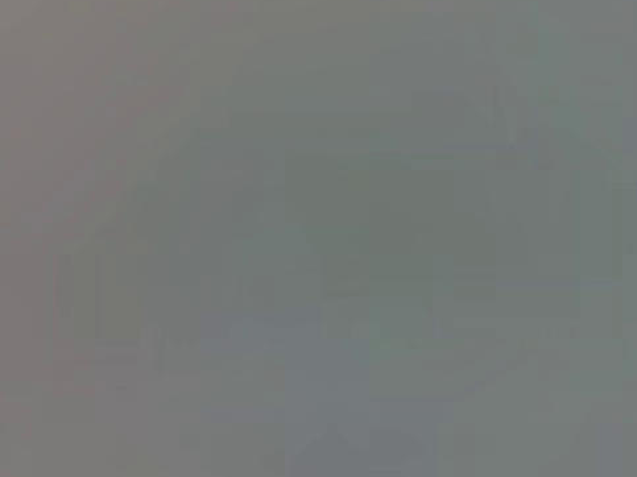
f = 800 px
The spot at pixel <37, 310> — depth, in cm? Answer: Around 30.0 cm.
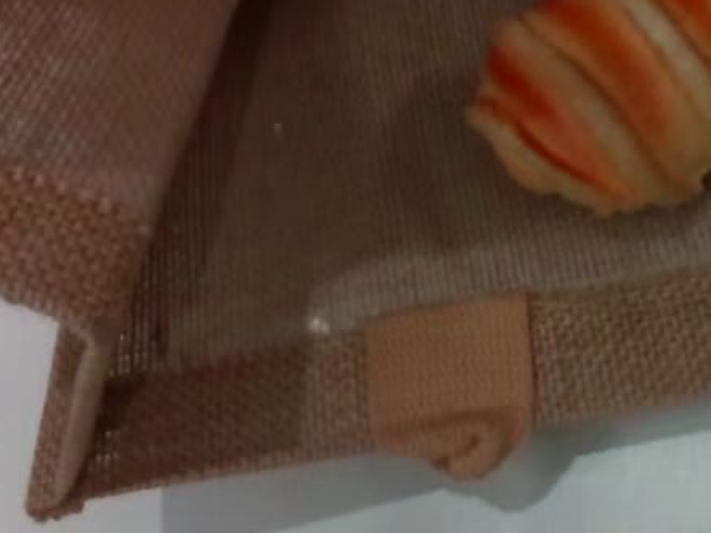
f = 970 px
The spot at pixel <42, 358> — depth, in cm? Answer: Around 32.0 cm.
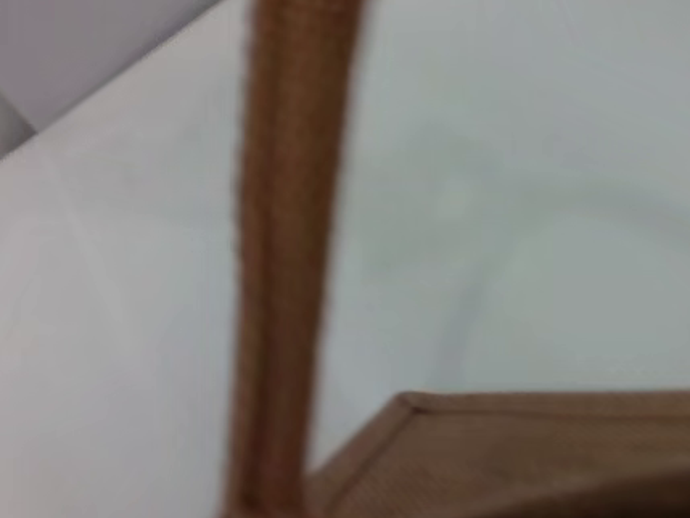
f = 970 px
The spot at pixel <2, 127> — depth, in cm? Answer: Around 76.3 cm.
